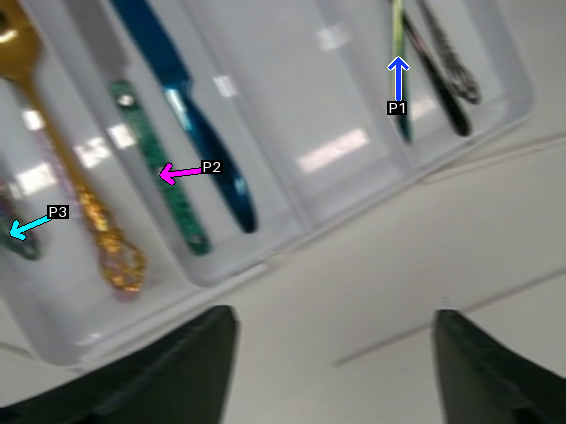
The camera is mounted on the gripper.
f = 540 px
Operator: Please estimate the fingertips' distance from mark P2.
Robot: Approximately 22.1 cm.
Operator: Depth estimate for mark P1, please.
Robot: 36.1 cm or so.
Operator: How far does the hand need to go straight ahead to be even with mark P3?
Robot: 12.4 cm in the pointing direction.
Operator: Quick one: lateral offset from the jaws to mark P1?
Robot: Close to 3.4 cm to the right.
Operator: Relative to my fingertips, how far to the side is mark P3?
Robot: It's 19.5 cm to the left.
